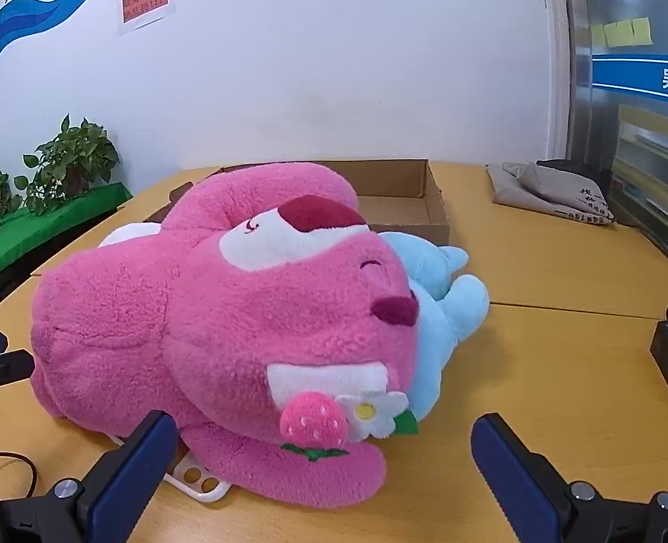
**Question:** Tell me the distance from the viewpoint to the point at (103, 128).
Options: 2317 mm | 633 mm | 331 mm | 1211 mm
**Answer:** 1211 mm

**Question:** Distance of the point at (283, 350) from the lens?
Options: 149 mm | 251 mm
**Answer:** 149 mm

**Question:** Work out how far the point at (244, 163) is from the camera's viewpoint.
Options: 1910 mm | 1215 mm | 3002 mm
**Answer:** 1215 mm

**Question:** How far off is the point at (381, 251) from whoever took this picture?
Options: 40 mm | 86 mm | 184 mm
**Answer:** 184 mm

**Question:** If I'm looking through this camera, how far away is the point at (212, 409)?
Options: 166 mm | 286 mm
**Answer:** 166 mm

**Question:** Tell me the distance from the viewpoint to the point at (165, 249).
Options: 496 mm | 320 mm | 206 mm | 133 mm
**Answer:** 206 mm

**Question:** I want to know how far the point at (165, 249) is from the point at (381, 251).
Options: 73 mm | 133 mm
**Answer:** 133 mm

